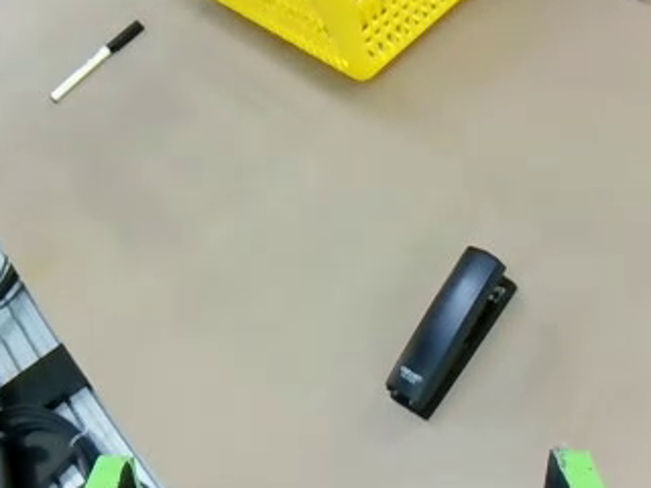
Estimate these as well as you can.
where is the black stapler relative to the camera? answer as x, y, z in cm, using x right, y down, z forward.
(9.8, 3.5, 48.3)
